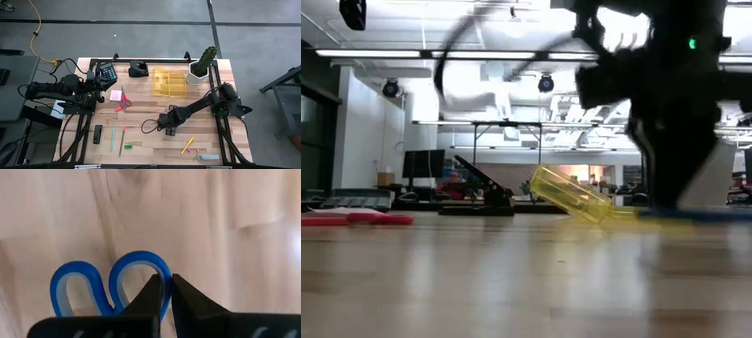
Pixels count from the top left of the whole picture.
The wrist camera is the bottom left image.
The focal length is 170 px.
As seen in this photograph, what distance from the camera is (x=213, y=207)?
0.125m

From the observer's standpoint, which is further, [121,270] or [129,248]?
[129,248]

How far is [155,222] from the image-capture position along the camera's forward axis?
0.408 feet

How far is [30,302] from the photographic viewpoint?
0.425 feet

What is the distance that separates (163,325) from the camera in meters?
0.141

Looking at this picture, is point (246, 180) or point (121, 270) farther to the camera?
point (246, 180)

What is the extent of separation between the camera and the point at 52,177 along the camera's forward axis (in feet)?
0.369

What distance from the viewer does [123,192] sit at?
0.388 ft

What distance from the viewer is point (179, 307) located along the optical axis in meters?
0.074

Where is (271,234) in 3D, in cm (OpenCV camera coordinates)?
(9.9, -1.5, 13.3)

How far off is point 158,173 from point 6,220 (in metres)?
0.112

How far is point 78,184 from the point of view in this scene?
11.5 centimetres

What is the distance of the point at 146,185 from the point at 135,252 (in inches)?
2.04

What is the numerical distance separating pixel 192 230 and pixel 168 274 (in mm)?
47

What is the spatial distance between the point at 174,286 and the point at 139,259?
2.7 cm

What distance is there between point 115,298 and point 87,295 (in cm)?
4.0

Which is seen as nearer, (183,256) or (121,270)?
(121,270)

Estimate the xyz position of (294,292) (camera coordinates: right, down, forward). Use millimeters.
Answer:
(129, 35, 146)

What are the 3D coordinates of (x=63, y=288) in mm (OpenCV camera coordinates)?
(-56, 23, 106)

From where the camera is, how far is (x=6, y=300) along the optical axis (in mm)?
127
